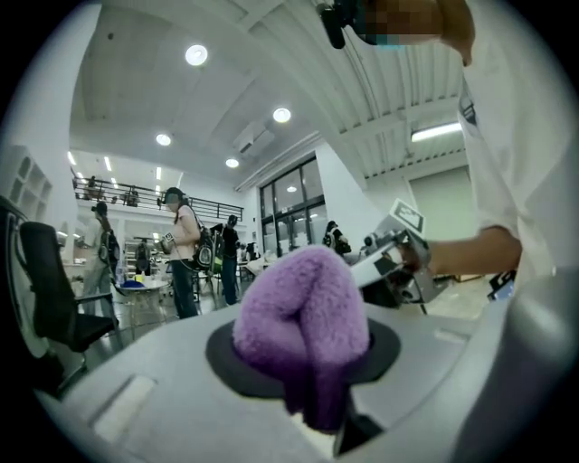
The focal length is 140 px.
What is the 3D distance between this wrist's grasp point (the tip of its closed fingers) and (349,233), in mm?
3977

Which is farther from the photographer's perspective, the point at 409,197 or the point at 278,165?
the point at 278,165

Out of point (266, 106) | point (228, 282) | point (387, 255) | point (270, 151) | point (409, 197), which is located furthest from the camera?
point (270, 151)

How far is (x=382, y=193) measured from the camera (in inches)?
128.88

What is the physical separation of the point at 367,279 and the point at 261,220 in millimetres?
6677

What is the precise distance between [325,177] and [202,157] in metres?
5.64

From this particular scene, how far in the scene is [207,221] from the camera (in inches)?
216.00

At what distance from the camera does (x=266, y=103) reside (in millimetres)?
3481

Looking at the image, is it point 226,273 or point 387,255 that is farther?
point 226,273

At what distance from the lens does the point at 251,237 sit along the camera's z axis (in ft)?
21.40

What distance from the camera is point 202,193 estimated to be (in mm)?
5490

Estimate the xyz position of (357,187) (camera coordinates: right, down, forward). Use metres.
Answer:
(1.790, -1.202, 3.680)

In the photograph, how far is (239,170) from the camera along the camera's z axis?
6.55 m

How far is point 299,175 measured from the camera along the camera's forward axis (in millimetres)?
5479

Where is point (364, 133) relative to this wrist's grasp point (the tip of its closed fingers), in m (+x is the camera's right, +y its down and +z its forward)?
(1.051, -1.544, 1.632)

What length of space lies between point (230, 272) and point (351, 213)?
3401 millimetres

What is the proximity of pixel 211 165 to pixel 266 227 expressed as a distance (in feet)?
13.44

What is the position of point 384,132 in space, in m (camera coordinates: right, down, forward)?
(1.517, -1.669, 1.824)

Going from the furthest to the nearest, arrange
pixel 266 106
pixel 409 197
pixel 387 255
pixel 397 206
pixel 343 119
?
pixel 266 106 → pixel 409 197 → pixel 343 119 → pixel 397 206 → pixel 387 255

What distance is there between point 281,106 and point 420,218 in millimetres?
5398

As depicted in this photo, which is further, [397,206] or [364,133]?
[364,133]

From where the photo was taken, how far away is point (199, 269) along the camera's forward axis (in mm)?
1114

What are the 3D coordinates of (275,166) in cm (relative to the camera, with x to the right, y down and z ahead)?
(-91.8, -279.9, 579.0)

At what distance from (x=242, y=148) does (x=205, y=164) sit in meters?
2.53

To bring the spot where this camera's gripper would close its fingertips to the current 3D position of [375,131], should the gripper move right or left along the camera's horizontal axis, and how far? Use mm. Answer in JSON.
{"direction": "right", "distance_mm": 1208}

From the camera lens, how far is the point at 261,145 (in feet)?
15.92

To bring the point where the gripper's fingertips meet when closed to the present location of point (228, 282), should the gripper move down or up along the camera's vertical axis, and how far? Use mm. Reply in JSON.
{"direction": "down", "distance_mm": 927}
